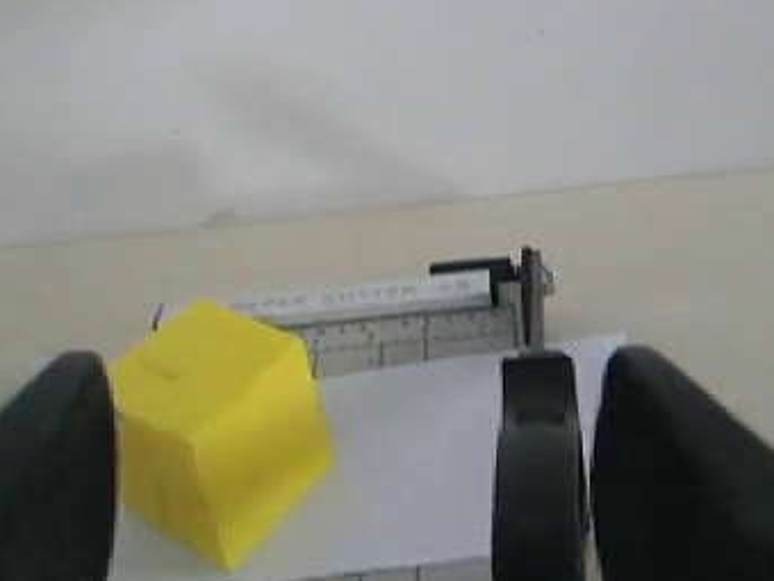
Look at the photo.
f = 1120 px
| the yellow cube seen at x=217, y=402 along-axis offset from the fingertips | 23.8 centimetres |
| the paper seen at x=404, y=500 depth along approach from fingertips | 24.5 centimetres |
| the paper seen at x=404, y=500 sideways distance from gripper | right: 2.0 centimetres |
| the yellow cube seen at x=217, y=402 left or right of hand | left |
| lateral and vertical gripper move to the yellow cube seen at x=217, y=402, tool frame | left: 4.7 centimetres; down: 15.9 centimetres |
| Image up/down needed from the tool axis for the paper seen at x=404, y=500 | down |
